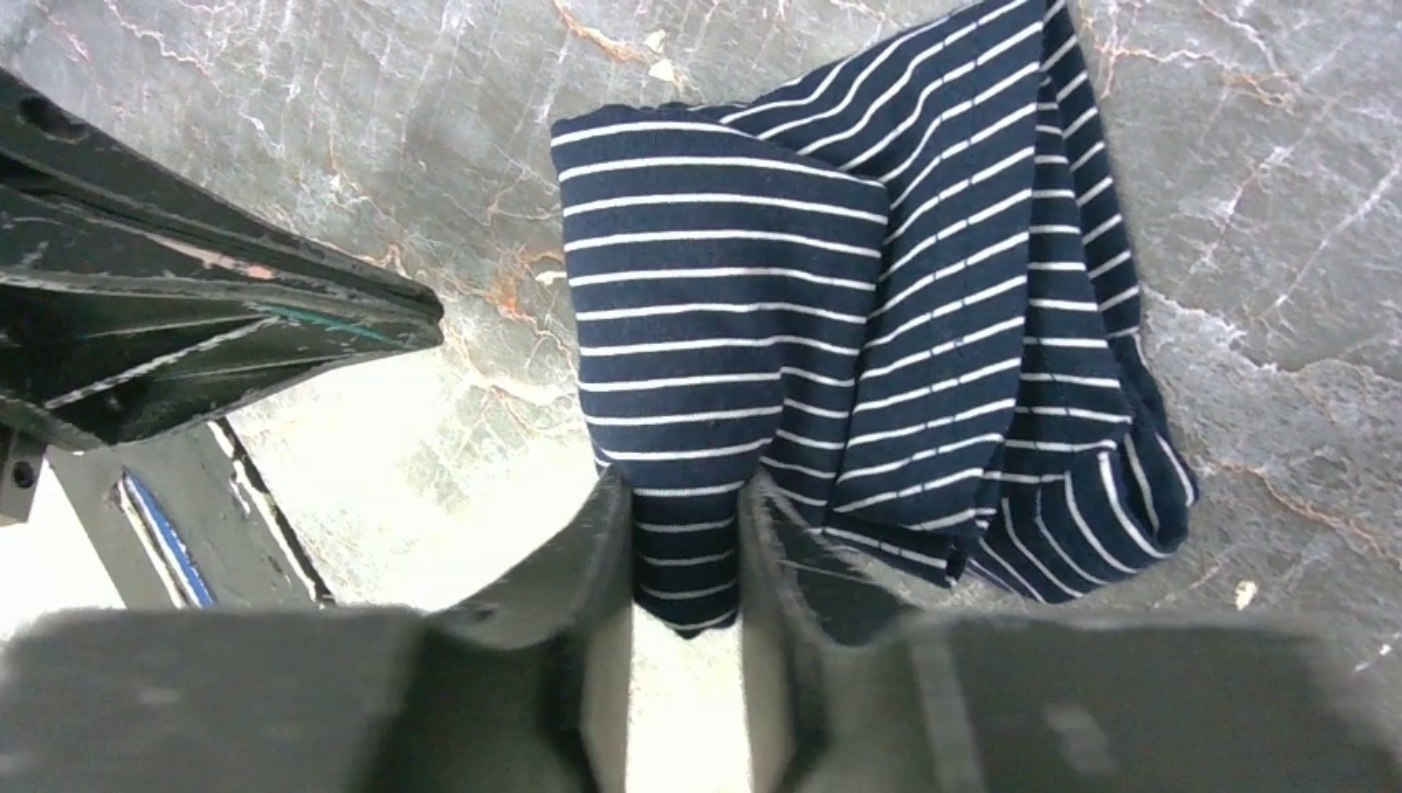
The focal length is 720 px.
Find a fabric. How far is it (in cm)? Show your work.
Pixel: (853, 284)
Endpoints: (585, 415), (1134, 272)
Apparent span = √((1134 − 585)² + (415 − 272)²) = 567 px
Physical span ≈ 10.4 cm
Distance = focal length × physical span ÷ apparent span = 720 × 10.4 ÷ 567 = 13.2 cm
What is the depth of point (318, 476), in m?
0.248
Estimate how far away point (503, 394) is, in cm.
20.4
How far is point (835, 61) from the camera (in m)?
0.144
